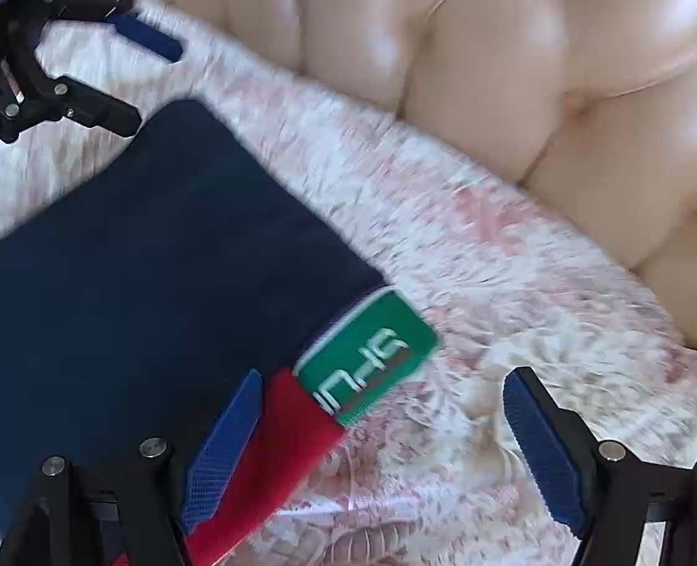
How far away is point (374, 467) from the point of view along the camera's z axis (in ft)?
0.626

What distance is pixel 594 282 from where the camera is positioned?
252 mm

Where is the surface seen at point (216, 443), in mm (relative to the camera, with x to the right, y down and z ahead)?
(-34, 40, 88)

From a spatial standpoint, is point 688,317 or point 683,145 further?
point 688,317

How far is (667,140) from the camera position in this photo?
0.524 feet

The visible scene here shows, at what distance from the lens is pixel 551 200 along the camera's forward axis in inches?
10.44

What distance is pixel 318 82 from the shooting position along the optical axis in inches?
13.20

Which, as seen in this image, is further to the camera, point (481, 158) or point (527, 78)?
point (481, 158)

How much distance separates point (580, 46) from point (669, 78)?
57mm

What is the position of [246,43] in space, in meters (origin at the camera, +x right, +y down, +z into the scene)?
(-0.125, -0.276, 0.375)

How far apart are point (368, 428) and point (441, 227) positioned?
0.465ft

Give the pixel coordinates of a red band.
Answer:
[277,443]

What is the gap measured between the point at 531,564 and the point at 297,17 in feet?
1.583

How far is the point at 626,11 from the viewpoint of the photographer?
4.93 inches

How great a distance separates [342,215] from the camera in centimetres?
25.2

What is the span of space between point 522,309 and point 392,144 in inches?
6.34

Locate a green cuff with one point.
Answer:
(367, 358)

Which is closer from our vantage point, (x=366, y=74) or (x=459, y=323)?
(x=459, y=323)

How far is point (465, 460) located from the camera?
0.647 feet
